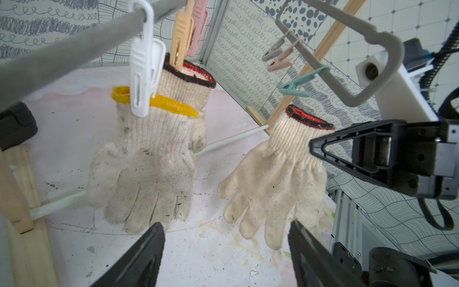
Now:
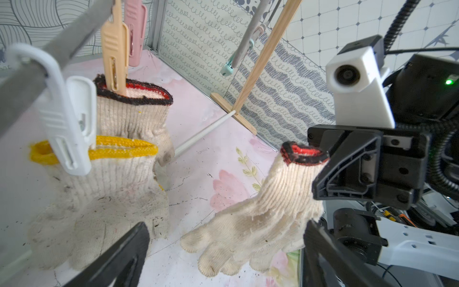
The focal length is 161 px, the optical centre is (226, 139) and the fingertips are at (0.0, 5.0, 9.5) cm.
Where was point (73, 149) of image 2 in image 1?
[142, 88]
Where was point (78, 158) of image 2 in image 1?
[143, 98]
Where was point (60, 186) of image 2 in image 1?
[123, 126]
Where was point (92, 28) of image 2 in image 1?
[174, 6]
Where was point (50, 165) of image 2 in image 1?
[122, 104]
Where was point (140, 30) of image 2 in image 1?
[200, 28]
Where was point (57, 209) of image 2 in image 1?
[114, 147]
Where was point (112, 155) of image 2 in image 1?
[164, 106]
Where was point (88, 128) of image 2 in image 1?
[154, 80]
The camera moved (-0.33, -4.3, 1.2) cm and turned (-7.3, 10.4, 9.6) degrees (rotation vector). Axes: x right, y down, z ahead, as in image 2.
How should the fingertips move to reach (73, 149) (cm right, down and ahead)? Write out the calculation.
Match in image 1: (142, 88)
Lens distortion: small, but non-square pixels can throw off triangulation
Depth by eye: about 9.2 cm
Right of the camera = (x - centre x) * depth / focal length = (73 - 226) * 9.2 / 161 = -8.7 cm
Down from the camera = (y - centre y) * depth / focal length = (149 - 139) * 9.2 / 161 = 0.6 cm
Offset = (right, down, depth) - fingertips = (-8.7, 0.6, 9.2) - (0.0, 5.0, 9.5) = (-8.7, -4.4, -0.3) cm
Would closing now pinch that exact spot? no
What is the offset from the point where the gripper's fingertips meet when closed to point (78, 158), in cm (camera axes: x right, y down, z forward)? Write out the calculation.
Match in image 1: (143, 98)
Lens distortion: small
With the camera's turn undone = (143, 98) rotated by (7.3, -10.4, -9.6) degrees = (88, 88)
Parallax in y = 88 - 158 = -70 px
Pixels from centre = 88 - 139 = -51 px
Depth = (focal length * move down - pixels from centre * move ahead) / parallax = (161 * (-4.3) - (-51) * 1.2) / (-70) = (-692.3 - (-61.2)) / (-70) = -631.1 / (-70) = 9.0 cm
Right of the camera = (x - centre x) * depth / focal length = (78 - 226) * 9.0 / 161 = -8.3 cm
Down from the camera = (y - centre y) * depth / focal length = (158 - 139) * 9.0 / 161 = 1.1 cm
Offset = (right, down, depth) - fingertips = (-8.3, 1.1, 9.0) - (0.0, 5.0, 9.5) = (-8.3, -3.9, -0.5) cm
Would closing now pinch that exact spot? no
